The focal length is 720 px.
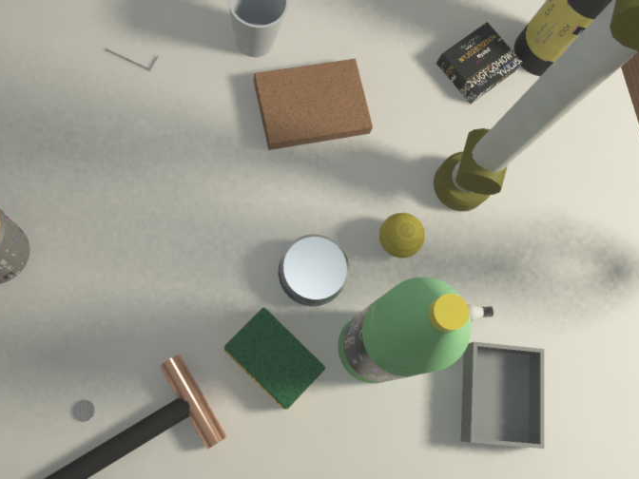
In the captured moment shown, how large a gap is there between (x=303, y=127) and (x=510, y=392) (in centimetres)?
42.1

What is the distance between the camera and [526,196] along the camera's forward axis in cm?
96.9

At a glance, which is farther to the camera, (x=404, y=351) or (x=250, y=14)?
(x=250, y=14)

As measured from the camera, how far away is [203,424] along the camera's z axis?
818mm

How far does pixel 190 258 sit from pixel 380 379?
27.5 centimetres

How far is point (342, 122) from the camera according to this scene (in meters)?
0.933

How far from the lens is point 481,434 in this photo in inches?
34.73

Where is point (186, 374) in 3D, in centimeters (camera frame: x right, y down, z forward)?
(-15.3, 15.6, 83.2)

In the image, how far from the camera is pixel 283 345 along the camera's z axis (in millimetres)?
847

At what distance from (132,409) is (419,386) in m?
0.344

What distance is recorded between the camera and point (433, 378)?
89.4cm

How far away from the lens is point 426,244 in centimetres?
93.4

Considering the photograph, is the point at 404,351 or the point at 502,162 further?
the point at 502,162

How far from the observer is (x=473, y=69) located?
3.187 ft

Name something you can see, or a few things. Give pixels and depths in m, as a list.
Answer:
- box (312, 104): 0.933 m
- bottle (406, 332): 0.634 m
- coin (84, 411): 0.827 m
- ball (401, 235): 0.874 m

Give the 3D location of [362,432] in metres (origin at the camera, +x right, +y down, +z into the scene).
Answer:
(0.052, 0.231, 0.866)

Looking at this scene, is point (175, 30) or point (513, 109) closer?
point (513, 109)

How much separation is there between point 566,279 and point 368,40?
416mm
